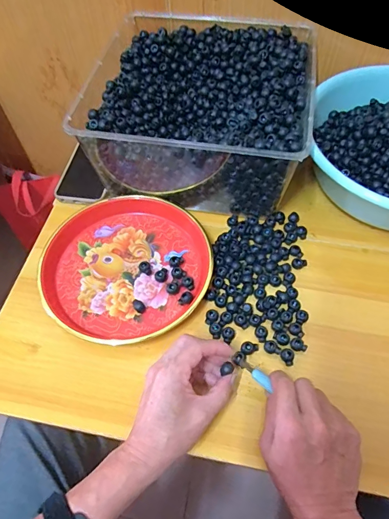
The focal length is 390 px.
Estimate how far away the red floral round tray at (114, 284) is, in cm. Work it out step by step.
Endpoints: (37, 270), (212, 270)
Real size ~ 23.6 cm
Size in the image = 212 - 37 = 175 px
Depth = focal length * real size / size in the image = 390 * 23.6 / 175 = 52.6 cm
